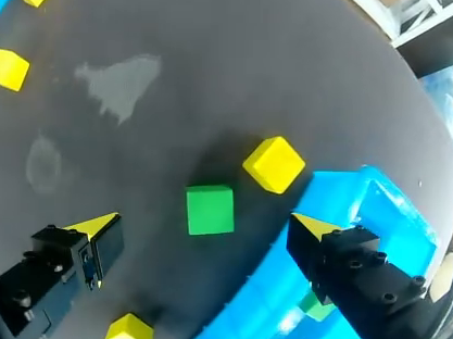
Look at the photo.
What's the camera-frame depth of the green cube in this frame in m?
0.14 m
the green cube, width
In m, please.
0.03 m
